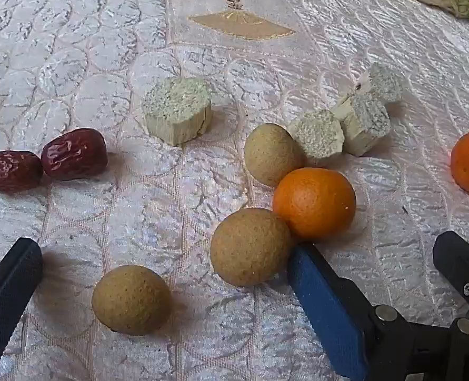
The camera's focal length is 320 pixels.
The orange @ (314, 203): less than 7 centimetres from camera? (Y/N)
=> N
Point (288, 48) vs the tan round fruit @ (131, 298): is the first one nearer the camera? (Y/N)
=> N
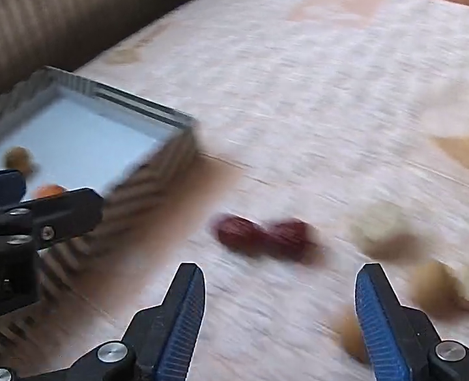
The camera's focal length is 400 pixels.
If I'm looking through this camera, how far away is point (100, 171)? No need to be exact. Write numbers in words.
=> Thirty centimetres
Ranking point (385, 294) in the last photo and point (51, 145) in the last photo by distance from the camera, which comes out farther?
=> Point (51, 145) in the last photo
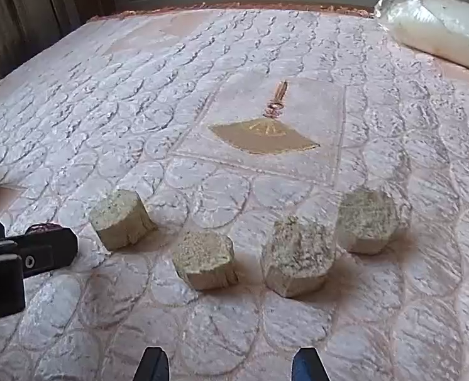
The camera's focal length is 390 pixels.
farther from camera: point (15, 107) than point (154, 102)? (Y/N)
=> Y
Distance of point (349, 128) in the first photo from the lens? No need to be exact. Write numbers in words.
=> Fifteen centimetres
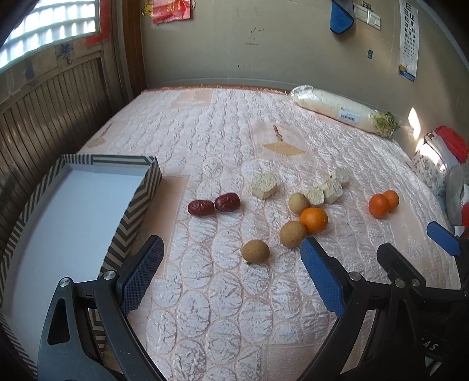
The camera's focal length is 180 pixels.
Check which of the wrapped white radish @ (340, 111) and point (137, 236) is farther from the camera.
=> The wrapped white radish @ (340, 111)
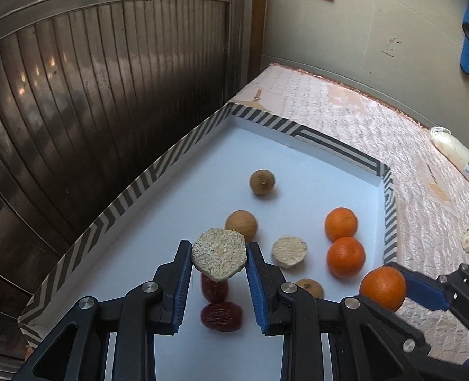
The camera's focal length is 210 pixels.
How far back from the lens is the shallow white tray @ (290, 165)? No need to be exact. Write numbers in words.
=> Twenty-four centimetres
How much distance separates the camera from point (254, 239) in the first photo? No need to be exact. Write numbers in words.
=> Ten centimetres
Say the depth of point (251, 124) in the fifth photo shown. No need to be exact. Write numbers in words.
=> Twenty-seven centimetres
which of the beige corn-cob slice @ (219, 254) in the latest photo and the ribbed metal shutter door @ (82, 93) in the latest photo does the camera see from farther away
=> The ribbed metal shutter door
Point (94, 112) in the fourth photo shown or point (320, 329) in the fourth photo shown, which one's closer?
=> Point (320, 329) in the fourth photo shown
